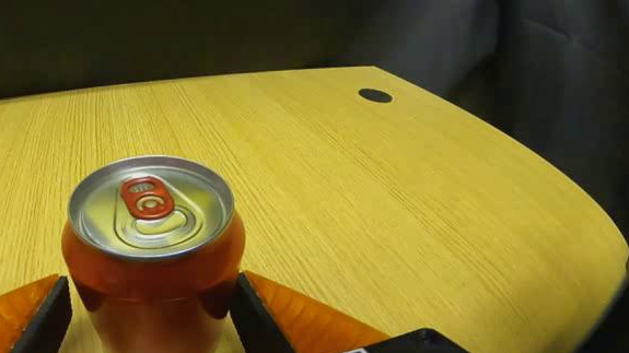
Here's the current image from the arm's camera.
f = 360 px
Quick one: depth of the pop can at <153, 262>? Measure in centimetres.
8.4 cm.
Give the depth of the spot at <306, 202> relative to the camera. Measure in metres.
0.263 m.
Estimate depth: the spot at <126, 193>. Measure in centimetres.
9.5 cm.
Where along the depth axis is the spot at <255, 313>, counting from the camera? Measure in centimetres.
11.8 cm.
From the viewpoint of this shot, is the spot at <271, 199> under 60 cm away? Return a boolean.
True
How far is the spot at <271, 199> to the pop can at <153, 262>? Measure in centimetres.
17.5 cm.
